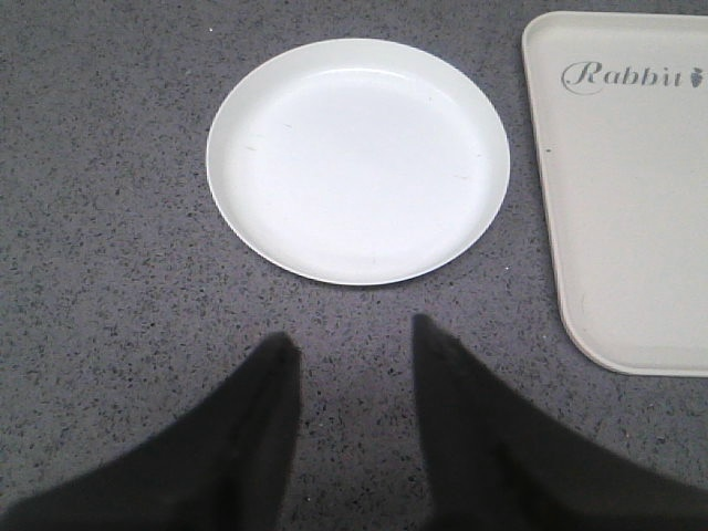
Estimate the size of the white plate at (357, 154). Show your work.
Actual size: about 18.4 cm
Edge pixels: (207, 162), (508, 162)
Apparent size = 508 - 207 = 301 px
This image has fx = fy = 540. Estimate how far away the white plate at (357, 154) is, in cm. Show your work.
Distance from the camera = focal length * actual size / apparent size = 540 * 18.4 / 301 = 33.0 cm
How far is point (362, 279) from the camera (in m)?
0.31
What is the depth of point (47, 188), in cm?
34.2
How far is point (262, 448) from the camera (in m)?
0.09
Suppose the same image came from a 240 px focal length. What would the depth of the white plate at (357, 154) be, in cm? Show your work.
Distance from the camera = focal length * actual size / apparent size = 240 * 18.4 / 301 = 14.7 cm
